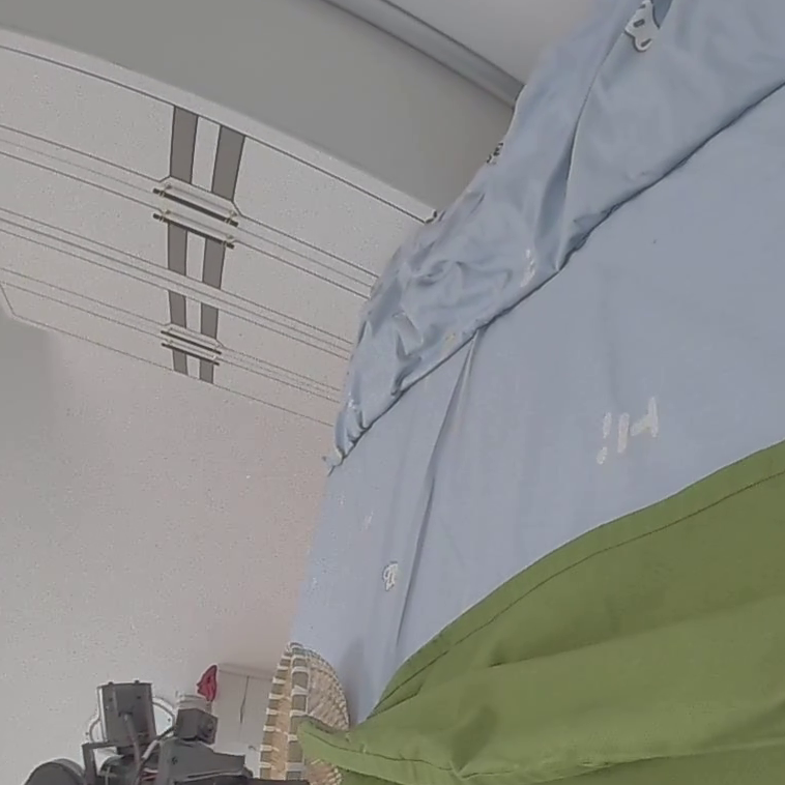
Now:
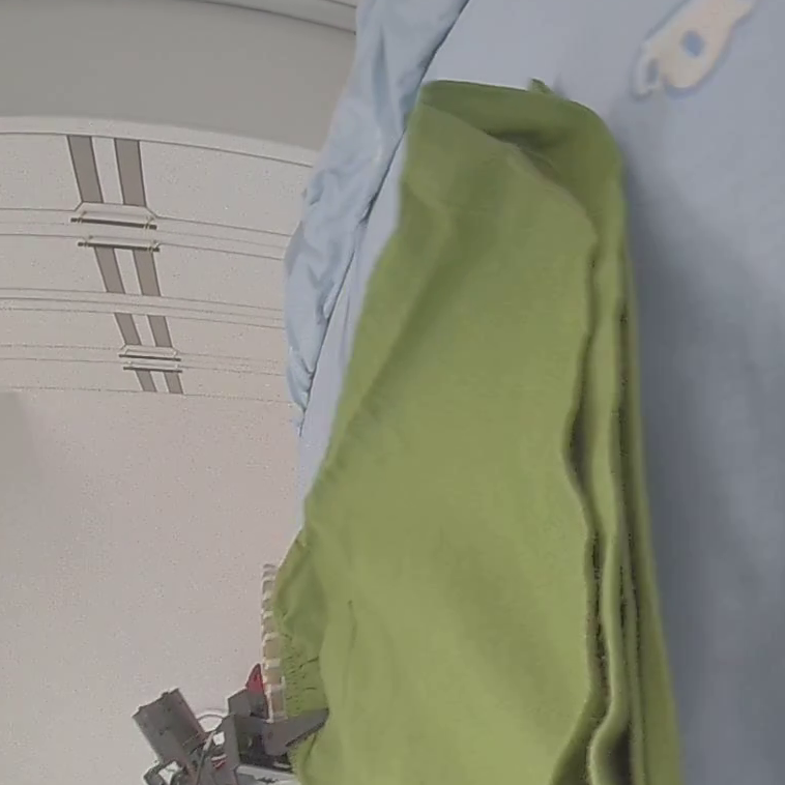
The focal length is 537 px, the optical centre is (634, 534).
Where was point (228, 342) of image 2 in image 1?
[273, 351]
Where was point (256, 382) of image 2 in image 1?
[289, 394]
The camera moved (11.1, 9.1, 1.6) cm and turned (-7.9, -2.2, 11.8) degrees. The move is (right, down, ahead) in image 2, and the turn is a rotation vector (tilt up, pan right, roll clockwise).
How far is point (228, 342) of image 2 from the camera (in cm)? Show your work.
Match in image 1: (273, 351)
Lens distortion: too large to triangulate
Estimated depth ≈ 160.6 cm
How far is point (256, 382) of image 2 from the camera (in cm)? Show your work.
Match in image 1: (289, 394)
Lens distortion: too large to triangulate
Estimated depth ≈ 194.5 cm
